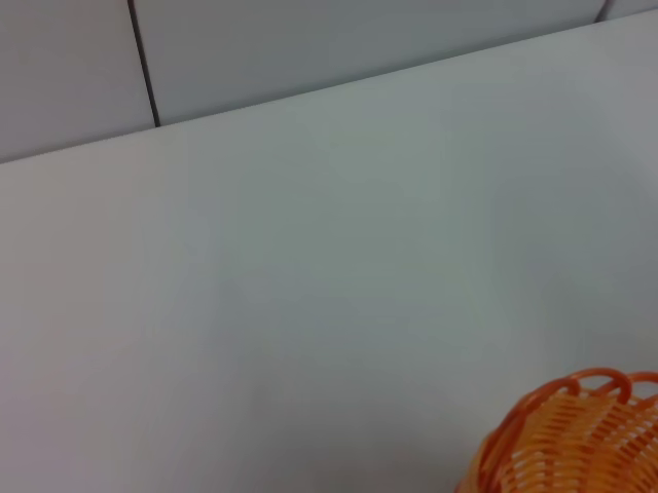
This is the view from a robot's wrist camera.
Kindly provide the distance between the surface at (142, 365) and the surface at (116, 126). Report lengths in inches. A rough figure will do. Looks like 7 inches.
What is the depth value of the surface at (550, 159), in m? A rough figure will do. About 0.46 meters.
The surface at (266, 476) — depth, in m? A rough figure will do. That's 0.36 meters.
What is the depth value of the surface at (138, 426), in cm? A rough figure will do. It's 37 centimeters away.
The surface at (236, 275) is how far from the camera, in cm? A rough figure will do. Close to 41 centimeters.
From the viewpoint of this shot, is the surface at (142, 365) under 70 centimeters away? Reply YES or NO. YES
